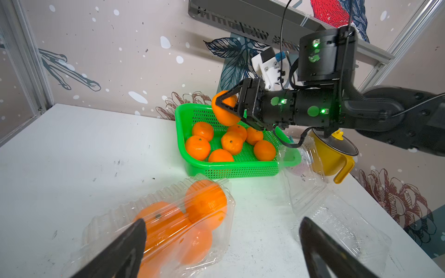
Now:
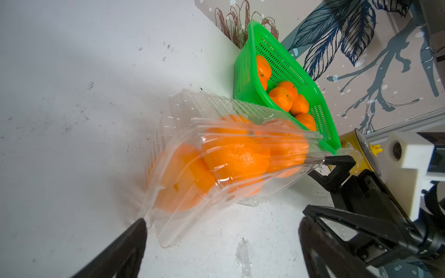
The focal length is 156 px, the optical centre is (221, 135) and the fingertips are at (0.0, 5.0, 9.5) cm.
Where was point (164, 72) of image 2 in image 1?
[118, 185]
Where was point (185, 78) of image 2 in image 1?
[138, 178]
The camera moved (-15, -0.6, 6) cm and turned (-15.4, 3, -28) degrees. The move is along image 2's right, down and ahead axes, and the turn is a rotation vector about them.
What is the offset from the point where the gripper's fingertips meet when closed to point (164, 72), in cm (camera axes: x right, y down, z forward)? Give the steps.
Match in image 1: (118, 185)
Lens distortion: small
Without the rotation = (118, 185) rotated by (15.4, -3, 28) degrees = (105, 87)
Disparity in x = 105 - 164 = -59 px
Pixels from centre = 105 - 221 = -116 px
Depth = (focal length × move right - pixels from centre × move ahead) / disparity = (156 × (-15) - (-116) × 6) / (-59) = (-2340 - (-696)) / (-59) = -1644 / (-59) = 27.9 cm
Right of the camera ≈ -10.1 cm
Down from the camera ≈ -10.6 cm
Offset = (right, down, depth) - fingertips = (-10.1, -10.6, 27.9) - (0.0, 5.0, 9.5) = (-10.1, -15.6, 18.4) cm
Would closing now pinch that exact spot? no
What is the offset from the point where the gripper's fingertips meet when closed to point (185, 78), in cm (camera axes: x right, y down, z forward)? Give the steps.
Match in image 1: (138, 178)
Lens distortion: small
Without the rotation = (138, 178) rotated by (15.4, -3, 28) degrees = (127, 91)
Disparity in x = 127 - 185 = -58 px
Pixels from centre = 127 - 221 = -94 px
Depth = (focal length × move right - pixels from centre × move ahead) / disparity = (156 × (-15) - (-94) × 6) / (-58) = (-2340 - (-564)) / (-58) = -1776 / (-58) = 30.6 cm
Right of the camera ≈ -7.1 cm
Down from the camera ≈ -10.5 cm
Offset = (right, down, depth) - fingertips = (-7.1, -10.5, 30.6) - (0.0, 5.0, 9.5) = (-7.1, -15.5, 21.1) cm
Would closing now pinch that exact spot? no
